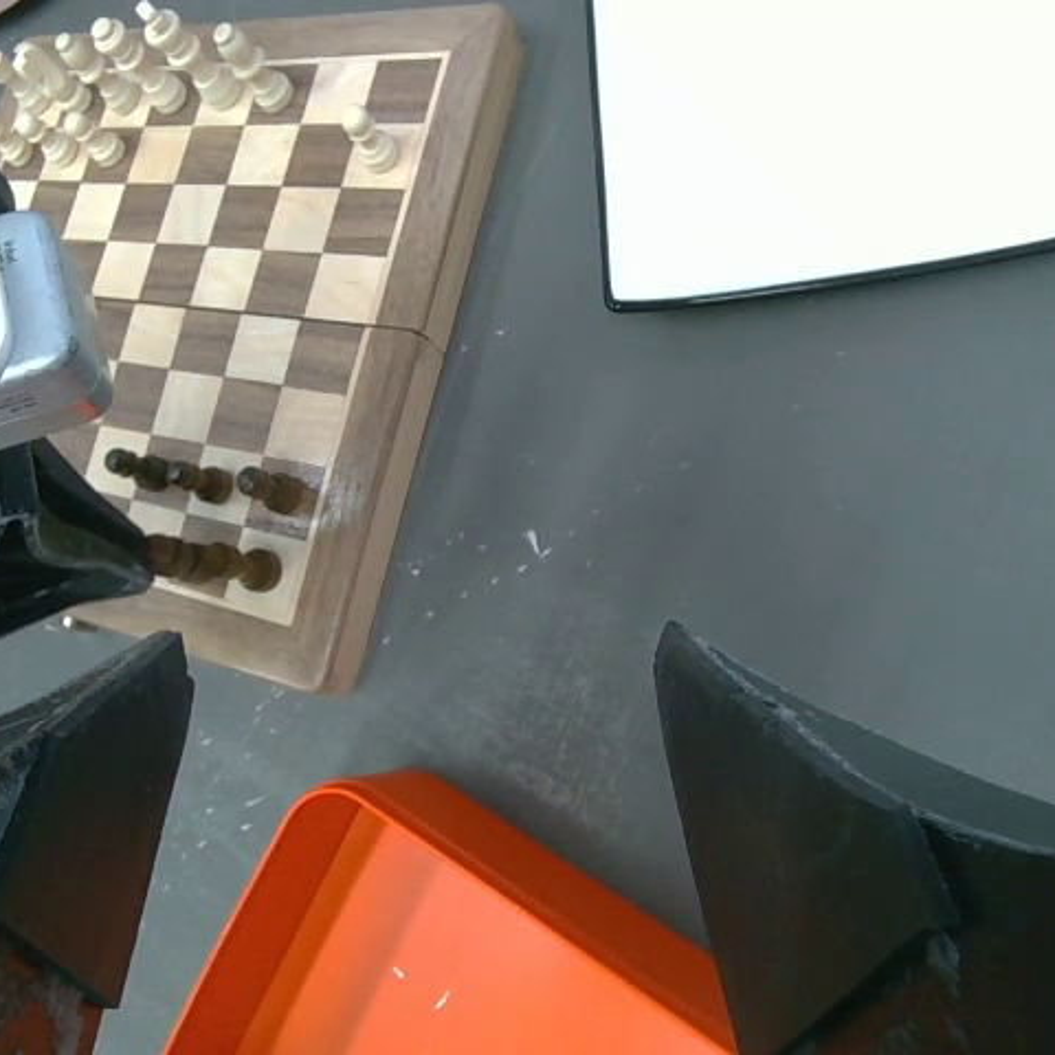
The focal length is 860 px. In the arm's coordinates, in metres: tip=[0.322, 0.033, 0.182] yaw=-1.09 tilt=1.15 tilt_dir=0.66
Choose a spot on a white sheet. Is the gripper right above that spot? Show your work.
White sheet: at (794, 141)
Going straight down, the gripper lands at: (608, 702)
Offset right in the image: about 0.078 m
Offset up in the image: about 0.191 m
Image right, in the arm's axes = (cos(yaw), sin(yaw)) = (cos(-1.09), sin(-1.09)) = (0.462, -0.887)
Image up, in the arm's axes = (-sin(yaw), cos(yaw)) = (0.887, 0.462)
Move = offset right * image right + offset up * image up = 0.078 * (0.462, -0.887) + 0.191 * (0.887, 0.462) = (0.205, 0.019) m
Target = tip + move = (0.322, 0.033) + (0.205, 0.019) = (0.527, 0.052) m
Length of the move = sqrt(0.205^2 + 0.019^2) = 0.206 m
Lined up (within 0.02 m)? 0.206 >= 0.02, so no
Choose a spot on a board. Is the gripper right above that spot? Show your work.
Board: at (278, 284)
Going straight down, the gripper lands at: (608, 702)
Offset right in the image: about -0.127 m
Offset up in the image: about 0.172 m
Image right, in the arm's axes = (cos(yaw), sin(yaw)) = (cos(-1.09), sin(-1.09)) = (0.462, -0.887)
Image up, in the arm's axes = (-sin(yaw), cos(yaw)) = (0.887, 0.462)
Move = offset right * image right + offset up * image up = -0.127 * (0.462, -0.887) + 0.172 * (0.887, 0.462) = (0.094, 0.192) m
Target = tip + move = (0.322, 0.033) + (0.094, 0.192) = (0.416, 0.225) m
Length of the move = sqrt(0.094^2 + 0.192^2) = 0.214 m
Lined up (within 0.02 m)? 0.214 >= 0.02, so no
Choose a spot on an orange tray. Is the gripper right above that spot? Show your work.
Orange tray: at (398, 924)
Going straight down, the gripper lands at: (608, 702)
Offset right in the image: about -0.081 m
Offset up in the image: about -0.079 m
Image right, in the arm's axes = (cos(yaw), sin(yaw)) = (cos(-1.09), sin(-1.09)) = (0.462, -0.887)
Image up, in the arm's axes = (-sin(yaw), cos(yaw)) = (0.887, 0.462)
Move = offset right * image right + offset up * image up = -0.081 * (0.462, -0.887) + (-0.079) * (0.887, 0.462) = (-0.107, 0.035) m
Target = tip + move = (0.322, 0.033) + (-0.107, 0.035) = (0.215, 0.068) m
Length of the move = sqrt((-0.107)^2 + 0.035^2) = 0.113 m
Lined up (within 0.02 m)? 0.113 >= 0.02, so no
